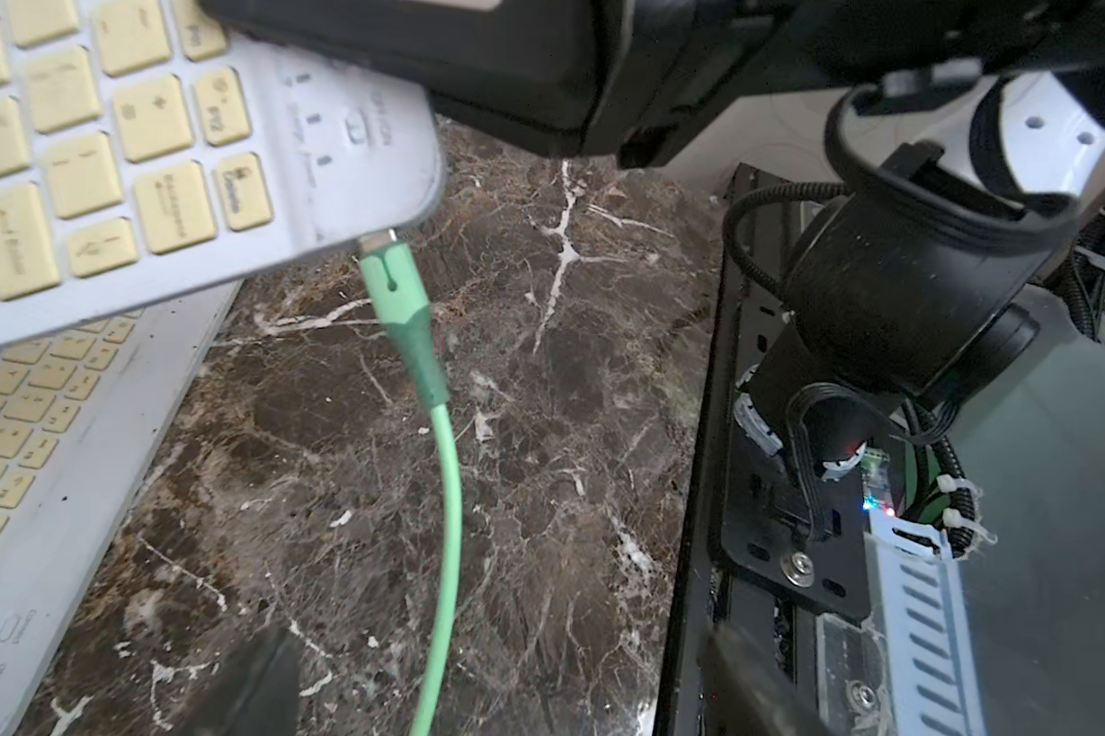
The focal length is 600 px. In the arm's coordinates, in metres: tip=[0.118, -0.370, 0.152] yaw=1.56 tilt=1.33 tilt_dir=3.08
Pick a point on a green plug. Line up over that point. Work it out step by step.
Green plug: at (386, 259)
Spot straight below the gripper: below the picture
Gap right in the picture ≈ -0.028 m
Gap up in the picture ≈ 0.058 m
Picture right, in the arm's axes = (cos(yaw), sin(yaw)) = (cos(1.56), sin(1.56)) = (0.011, 1.000)
Picture up, in the arm's axes = (-sin(yaw), cos(yaw)) = (-1.000, 0.011)
Move = gap right × picture right + gap up × picture up = -0.028 × (0.011, 1.000) + 0.058 × (-1.000, 0.011) = (-0.058, -0.027) m
New position = tip + move = (0.118, -0.370) + (-0.058, -0.027) = (0.060, -0.397) m
Distance to move = √((-0.058)² + (-0.027)²) = 0.064 m
Lined up before moving (within 0.02 m)? 0.064 ≥ 0.02, so no
